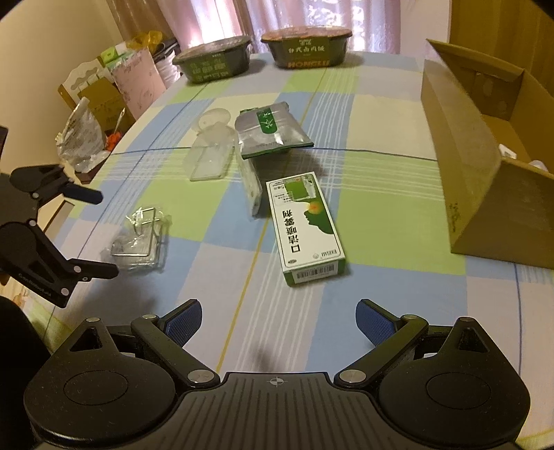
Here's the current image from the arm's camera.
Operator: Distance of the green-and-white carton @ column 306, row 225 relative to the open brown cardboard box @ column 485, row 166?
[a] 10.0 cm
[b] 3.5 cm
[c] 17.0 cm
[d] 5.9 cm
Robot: c
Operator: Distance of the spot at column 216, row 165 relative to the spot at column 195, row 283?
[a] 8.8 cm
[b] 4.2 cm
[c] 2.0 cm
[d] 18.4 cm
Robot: d
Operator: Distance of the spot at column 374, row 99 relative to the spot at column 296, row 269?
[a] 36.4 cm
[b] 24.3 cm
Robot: a
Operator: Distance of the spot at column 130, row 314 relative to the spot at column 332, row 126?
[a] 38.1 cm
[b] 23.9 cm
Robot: a
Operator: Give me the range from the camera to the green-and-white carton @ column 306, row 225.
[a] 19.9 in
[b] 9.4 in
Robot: b
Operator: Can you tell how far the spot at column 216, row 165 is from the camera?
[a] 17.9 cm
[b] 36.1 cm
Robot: b
